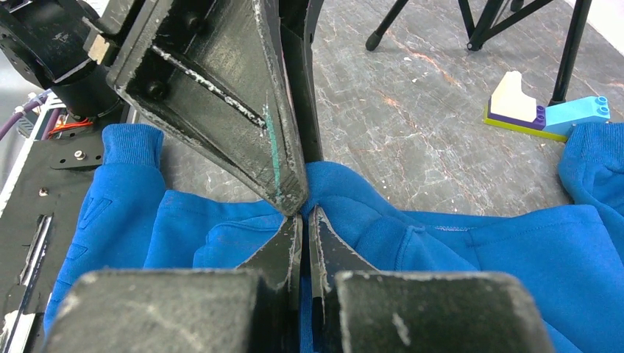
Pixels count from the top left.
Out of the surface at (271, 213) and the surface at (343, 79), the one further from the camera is the surface at (343, 79).
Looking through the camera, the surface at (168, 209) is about 29.5 centimetres away.
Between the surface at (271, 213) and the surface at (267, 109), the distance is 21.5 centimetres.
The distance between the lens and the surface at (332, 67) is 46.3 centimetres.
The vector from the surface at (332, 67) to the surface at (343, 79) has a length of 2.9 centimetres.
